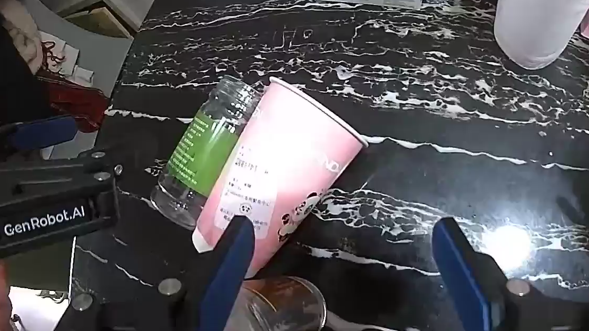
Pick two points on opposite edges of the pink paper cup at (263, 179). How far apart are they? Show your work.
Real size ≈ 6.7 cm
Endpoints: (229, 155), (305, 210)
Size in the image = √((305 − 229)² + (210 − 155)²) = 94 px
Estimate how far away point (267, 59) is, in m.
0.34
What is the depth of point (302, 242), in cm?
26.5
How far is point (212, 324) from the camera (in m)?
0.07
